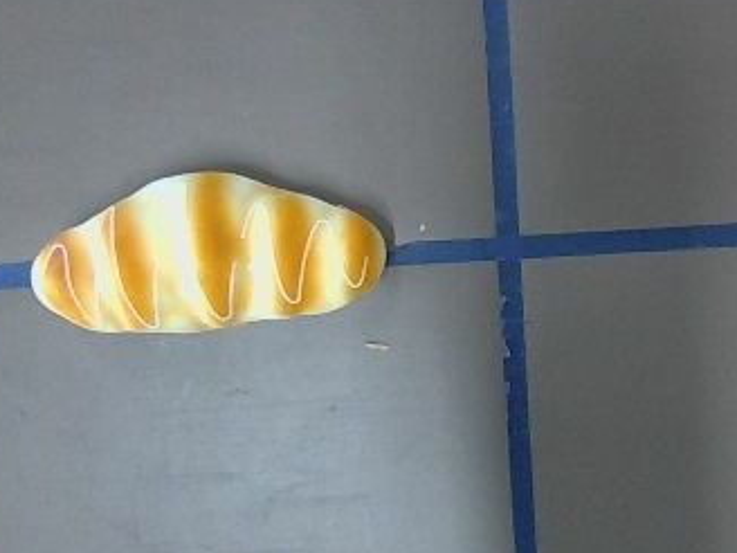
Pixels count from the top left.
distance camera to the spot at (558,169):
42 cm
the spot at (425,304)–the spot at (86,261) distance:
13 cm
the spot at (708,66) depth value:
41 cm
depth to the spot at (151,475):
46 cm
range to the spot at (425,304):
44 cm
